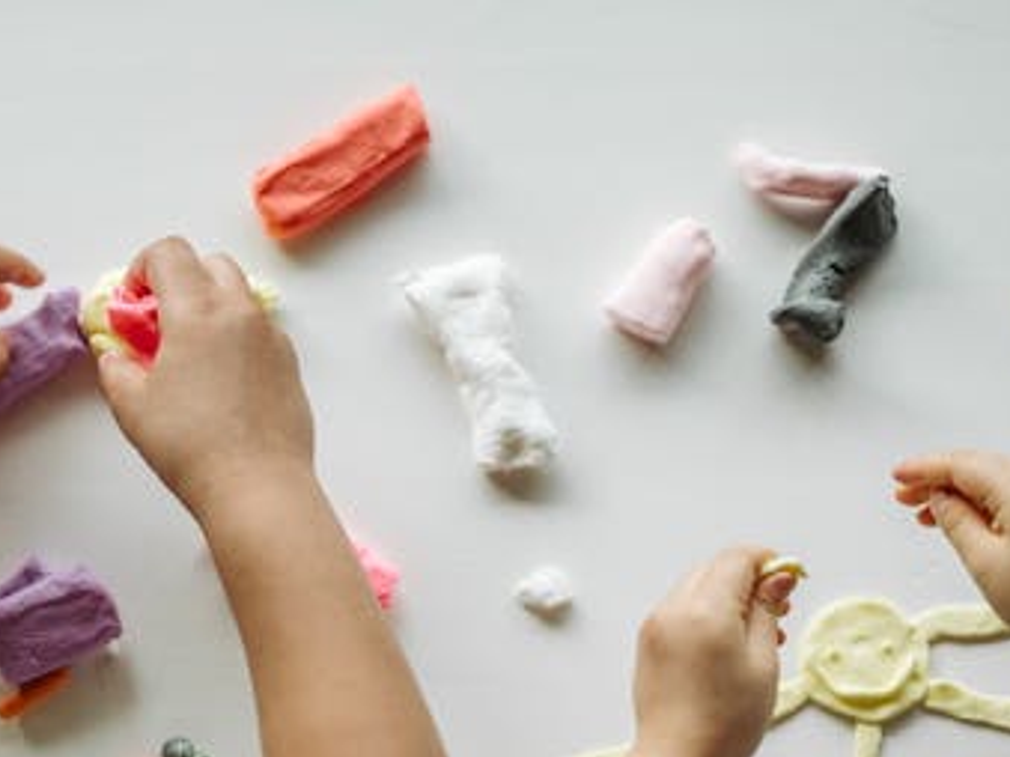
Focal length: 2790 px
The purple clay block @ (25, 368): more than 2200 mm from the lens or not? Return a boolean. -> false
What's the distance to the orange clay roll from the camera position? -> approx. 990 mm
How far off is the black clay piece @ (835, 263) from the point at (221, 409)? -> approx. 237 mm
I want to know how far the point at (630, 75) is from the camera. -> approx. 1008 mm
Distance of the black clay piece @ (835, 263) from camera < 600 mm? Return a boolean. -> false
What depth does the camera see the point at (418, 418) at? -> approx. 986 mm
